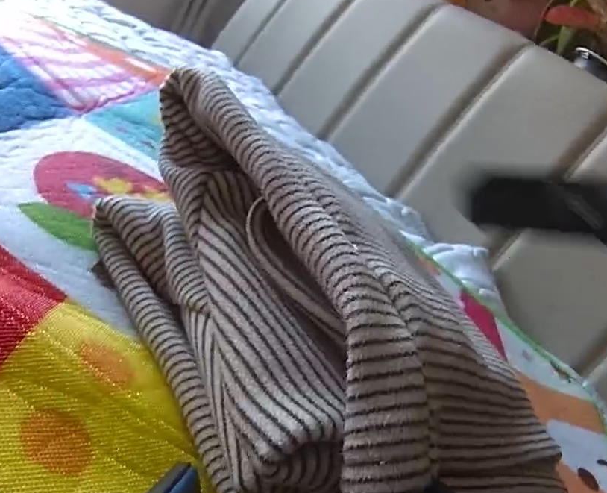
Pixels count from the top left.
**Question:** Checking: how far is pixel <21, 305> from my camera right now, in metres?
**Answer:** Looking through the camera, pixel <21, 305> is about 0.159 metres away.

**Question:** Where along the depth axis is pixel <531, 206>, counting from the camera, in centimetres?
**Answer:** The camera sees pixel <531, 206> at a depth of 14.0 centimetres.

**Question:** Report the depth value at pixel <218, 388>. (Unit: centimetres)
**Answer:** Pixel <218, 388> sits 13.7 centimetres from the camera.

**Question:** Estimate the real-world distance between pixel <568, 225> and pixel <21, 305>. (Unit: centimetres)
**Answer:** Measured point to point, pixel <568, 225> and pixel <21, 305> are 16.1 centimetres apart.

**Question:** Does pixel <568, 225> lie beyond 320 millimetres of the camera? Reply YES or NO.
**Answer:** NO

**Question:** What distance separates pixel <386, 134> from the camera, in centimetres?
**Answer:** Pixel <386, 134> sits 81.3 centimetres from the camera.

